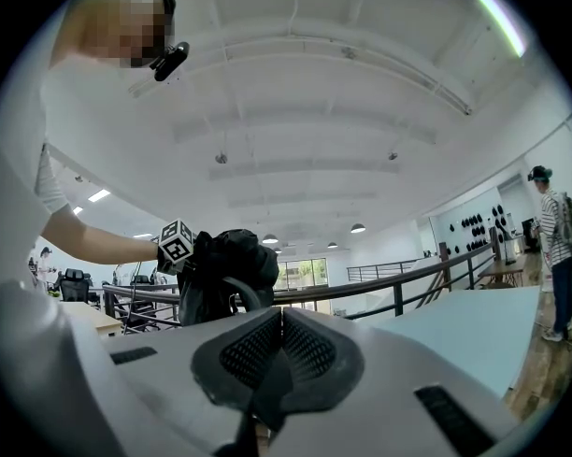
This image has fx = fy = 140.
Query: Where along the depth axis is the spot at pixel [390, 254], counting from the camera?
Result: 4.45 m
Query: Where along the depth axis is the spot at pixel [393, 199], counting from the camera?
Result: 4.26 m
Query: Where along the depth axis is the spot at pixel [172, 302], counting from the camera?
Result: 0.79 m
